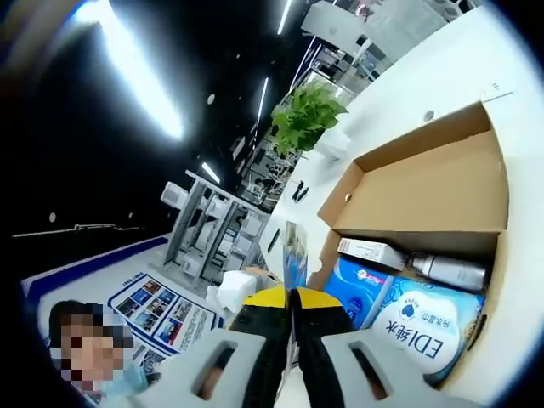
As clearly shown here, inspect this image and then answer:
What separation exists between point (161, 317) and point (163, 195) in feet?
5.37

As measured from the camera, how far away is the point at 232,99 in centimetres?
340.2

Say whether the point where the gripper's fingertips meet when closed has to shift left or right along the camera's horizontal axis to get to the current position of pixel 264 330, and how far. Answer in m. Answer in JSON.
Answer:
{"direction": "left", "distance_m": 0.020}

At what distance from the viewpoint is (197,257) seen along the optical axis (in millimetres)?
2316

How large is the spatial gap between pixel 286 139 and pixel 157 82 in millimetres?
1982

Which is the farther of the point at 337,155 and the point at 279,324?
the point at 337,155

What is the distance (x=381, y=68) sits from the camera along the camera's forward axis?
2.62m

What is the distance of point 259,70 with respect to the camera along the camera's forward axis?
3511 mm

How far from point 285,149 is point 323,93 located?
30.0cm

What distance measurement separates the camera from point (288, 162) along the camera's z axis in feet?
18.49

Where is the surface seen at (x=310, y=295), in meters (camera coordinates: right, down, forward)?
(0.014, 0.051, 0.094)

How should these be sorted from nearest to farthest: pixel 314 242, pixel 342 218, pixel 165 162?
pixel 342 218 → pixel 314 242 → pixel 165 162

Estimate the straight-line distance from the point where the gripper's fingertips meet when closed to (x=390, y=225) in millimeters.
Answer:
138

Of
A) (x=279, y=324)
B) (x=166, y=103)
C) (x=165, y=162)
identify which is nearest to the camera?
(x=279, y=324)

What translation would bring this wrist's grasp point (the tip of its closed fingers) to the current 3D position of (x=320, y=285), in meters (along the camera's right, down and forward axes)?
(0.052, 0.091, 0.182)

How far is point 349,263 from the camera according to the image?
0.28 m

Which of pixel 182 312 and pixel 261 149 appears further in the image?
pixel 261 149

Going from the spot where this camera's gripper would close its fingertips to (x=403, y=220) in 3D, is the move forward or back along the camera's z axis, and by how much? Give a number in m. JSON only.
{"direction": "forward", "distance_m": 0.051}

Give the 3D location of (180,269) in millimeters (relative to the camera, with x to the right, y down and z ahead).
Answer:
(-1533, 907, 2149)

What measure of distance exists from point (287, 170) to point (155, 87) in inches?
181.83

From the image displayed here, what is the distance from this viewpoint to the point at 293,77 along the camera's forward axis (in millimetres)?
4597

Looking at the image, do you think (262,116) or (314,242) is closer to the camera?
(314,242)

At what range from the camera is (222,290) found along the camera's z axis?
0.26 metres

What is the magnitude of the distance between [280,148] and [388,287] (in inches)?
28.15

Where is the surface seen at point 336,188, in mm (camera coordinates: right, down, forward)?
(100, -38, 352)

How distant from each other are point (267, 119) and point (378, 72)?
12.623 feet

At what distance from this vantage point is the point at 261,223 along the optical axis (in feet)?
7.92
